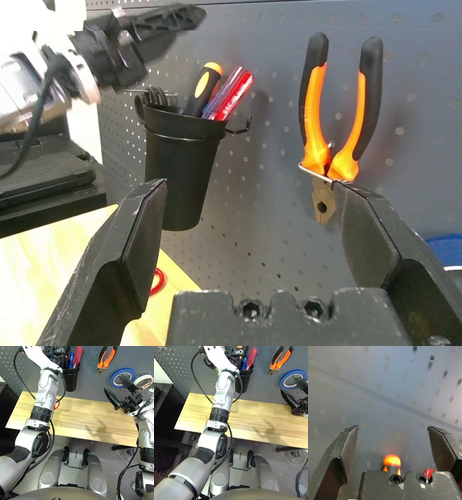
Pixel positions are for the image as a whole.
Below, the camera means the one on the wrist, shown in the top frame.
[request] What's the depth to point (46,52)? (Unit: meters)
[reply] 0.230 m
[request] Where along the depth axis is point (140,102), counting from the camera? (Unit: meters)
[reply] 0.396 m
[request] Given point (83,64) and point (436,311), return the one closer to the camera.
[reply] Point (436,311)
